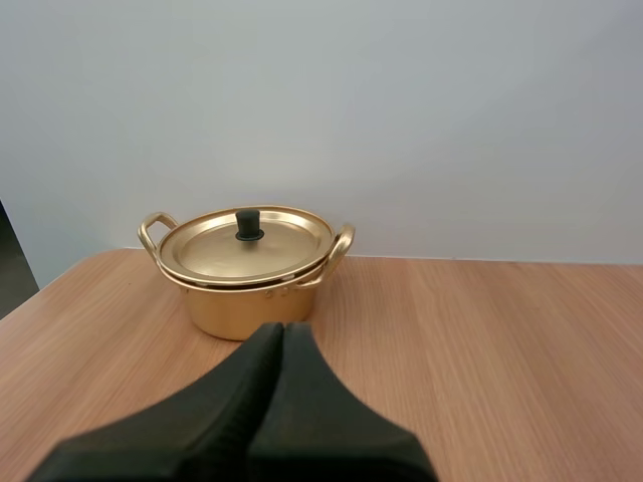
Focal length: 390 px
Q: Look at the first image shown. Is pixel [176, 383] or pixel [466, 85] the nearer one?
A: pixel [176, 383]
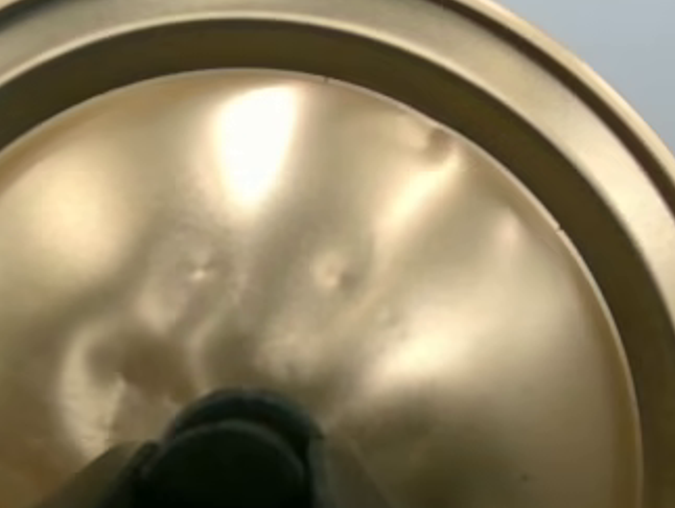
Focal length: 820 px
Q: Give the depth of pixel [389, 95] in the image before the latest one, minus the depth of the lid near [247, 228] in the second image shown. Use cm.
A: 26.7 cm
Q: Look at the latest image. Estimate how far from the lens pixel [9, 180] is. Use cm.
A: about 15.2 cm
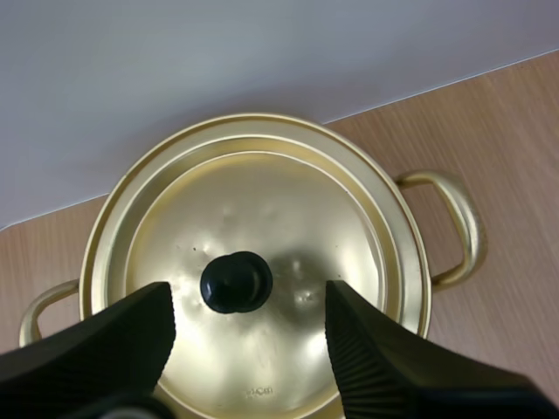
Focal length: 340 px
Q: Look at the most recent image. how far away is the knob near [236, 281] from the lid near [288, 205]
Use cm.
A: about 4.5 cm
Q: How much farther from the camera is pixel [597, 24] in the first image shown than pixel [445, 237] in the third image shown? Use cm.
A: 15.6 cm
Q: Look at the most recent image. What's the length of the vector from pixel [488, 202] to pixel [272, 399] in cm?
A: about 17.8 cm
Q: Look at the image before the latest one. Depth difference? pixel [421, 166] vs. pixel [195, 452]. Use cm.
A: about 3.7 cm
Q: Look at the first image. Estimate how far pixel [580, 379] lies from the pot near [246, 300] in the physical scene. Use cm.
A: about 28.0 cm
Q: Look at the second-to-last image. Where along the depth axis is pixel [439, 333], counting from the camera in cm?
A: about 14.8 cm
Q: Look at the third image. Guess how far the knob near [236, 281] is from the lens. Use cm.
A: about 13.7 cm
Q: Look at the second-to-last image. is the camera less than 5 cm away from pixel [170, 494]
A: no
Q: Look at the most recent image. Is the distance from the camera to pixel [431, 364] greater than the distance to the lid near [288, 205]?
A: no
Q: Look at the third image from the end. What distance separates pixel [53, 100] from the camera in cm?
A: about 44.3 cm
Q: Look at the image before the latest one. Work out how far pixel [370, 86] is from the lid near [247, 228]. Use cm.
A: about 3.6 cm
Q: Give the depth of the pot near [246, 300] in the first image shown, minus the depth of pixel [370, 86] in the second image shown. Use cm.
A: 17.5 cm
